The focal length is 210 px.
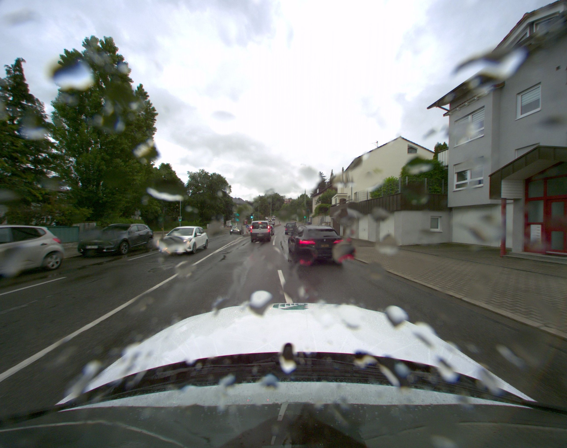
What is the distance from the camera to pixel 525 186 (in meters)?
8.61

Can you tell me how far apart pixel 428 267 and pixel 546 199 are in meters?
5.69

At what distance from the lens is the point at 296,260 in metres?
7.48

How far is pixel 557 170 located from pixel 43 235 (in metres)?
18.8

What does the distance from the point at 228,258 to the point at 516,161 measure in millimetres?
12096

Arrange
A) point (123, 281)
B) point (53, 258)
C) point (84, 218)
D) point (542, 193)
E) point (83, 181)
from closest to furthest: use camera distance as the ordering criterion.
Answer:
point (123, 281)
point (53, 258)
point (542, 193)
point (84, 218)
point (83, 181)

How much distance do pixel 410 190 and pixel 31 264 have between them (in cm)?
1913

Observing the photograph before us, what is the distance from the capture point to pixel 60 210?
12044 mm

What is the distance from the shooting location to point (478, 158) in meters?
12.3

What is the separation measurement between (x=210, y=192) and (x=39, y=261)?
59983mm

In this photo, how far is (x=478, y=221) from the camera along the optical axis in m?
12.7

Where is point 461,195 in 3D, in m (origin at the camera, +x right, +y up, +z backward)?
(10.82, 1.68, -13.16)

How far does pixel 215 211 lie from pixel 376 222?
172 ft

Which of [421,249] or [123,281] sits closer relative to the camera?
[123,281]

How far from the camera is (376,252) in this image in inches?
428

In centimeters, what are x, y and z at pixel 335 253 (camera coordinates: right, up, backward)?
(171, -108, -751)

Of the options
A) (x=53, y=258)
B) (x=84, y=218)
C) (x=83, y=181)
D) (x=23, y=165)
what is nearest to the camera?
(x=53, y=258)

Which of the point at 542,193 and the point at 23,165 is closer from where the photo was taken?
the point at 542,193

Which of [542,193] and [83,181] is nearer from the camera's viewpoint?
[542,193]

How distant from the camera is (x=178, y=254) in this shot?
11.2m

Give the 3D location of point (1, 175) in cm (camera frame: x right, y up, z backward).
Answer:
(-1327, 217, -986)

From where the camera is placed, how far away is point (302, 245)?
295 inches

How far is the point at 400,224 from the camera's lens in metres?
13.8
